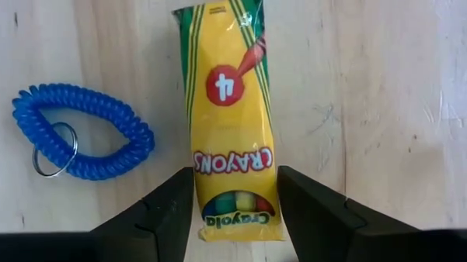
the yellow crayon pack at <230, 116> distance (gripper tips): 3 cm
